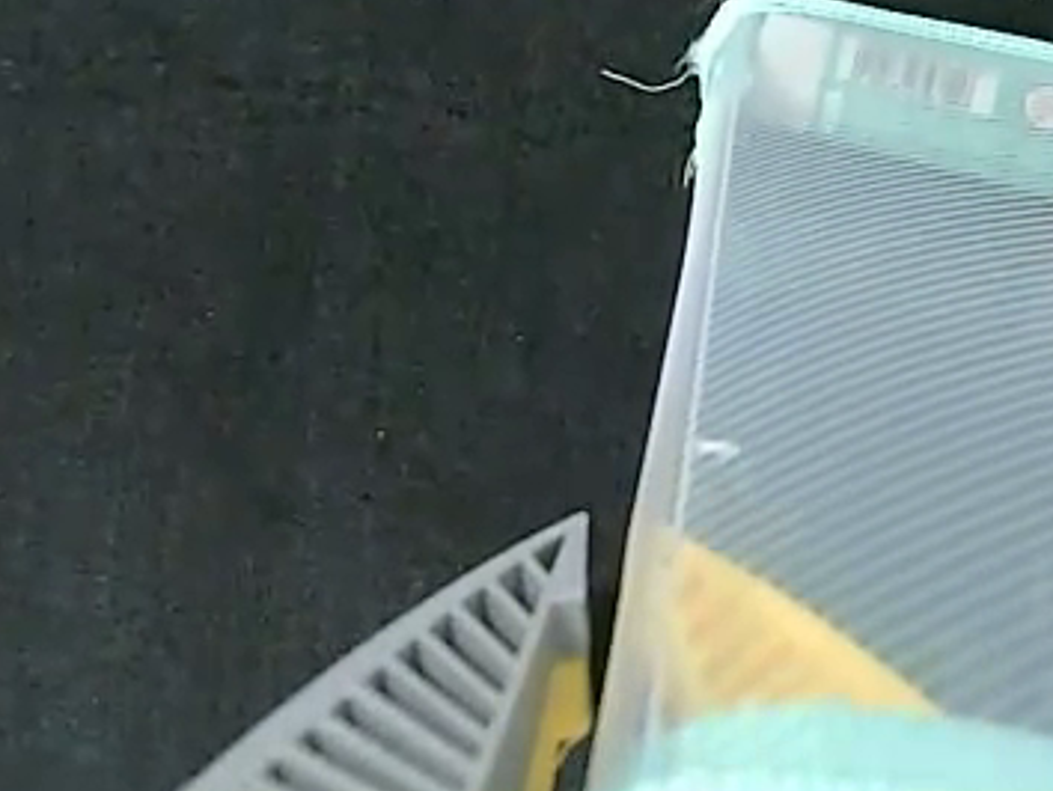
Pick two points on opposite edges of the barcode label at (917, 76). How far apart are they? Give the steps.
Actual size ≈ 2.6 cm
Edges: (842, 55), (994, 98)
Size in pixels = √((994 - 842)² + (98 - 55)²) = 158 px
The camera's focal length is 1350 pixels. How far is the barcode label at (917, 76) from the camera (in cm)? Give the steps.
Distance = focal length · actual size / size in pixels = 1350 · 2.6 / 158 = 22.2 cm
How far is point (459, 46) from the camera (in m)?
0.235
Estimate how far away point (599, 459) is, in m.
0.244
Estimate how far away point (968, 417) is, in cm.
20.3
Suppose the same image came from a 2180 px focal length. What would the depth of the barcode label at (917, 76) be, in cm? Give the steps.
Distance = focal length · actual size / size in pixels = 2180 · 2.6 / 158 = 35.9 cm
